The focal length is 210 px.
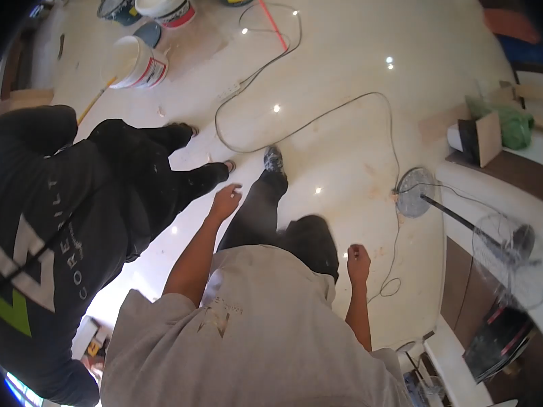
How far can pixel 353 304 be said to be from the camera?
51.2 centimetres

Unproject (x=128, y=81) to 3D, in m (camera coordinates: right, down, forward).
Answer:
(-0.763, -0.656, 0.763)

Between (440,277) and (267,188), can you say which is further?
(440,277)

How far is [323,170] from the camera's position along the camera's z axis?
1.277 meters

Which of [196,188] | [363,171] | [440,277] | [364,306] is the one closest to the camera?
[364,306]

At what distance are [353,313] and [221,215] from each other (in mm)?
459

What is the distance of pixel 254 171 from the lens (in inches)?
50.42

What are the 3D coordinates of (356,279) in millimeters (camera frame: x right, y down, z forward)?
(256, 229, 562)

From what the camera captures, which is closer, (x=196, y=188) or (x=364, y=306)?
(x=364, y=306)

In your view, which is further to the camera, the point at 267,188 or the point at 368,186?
the point at 368,186

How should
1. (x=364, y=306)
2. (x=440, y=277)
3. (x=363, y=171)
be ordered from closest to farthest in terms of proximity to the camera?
(x=364, y=306)
(x=363, y=171)
(x=440, y=277)

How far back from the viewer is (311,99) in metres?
1.157

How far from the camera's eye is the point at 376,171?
4.202 feet

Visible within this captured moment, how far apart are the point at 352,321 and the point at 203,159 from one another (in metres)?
1.187

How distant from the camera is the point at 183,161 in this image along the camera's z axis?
127.1cm

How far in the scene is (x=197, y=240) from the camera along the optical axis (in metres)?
0.466

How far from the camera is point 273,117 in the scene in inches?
47.11

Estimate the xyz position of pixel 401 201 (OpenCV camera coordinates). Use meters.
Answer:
(0.975, -0.027, 1.344)

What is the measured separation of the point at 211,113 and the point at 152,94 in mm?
456

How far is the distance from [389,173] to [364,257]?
0.938 metres

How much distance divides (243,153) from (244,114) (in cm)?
24.6

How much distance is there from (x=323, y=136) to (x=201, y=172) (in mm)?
775

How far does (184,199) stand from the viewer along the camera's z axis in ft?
2.519
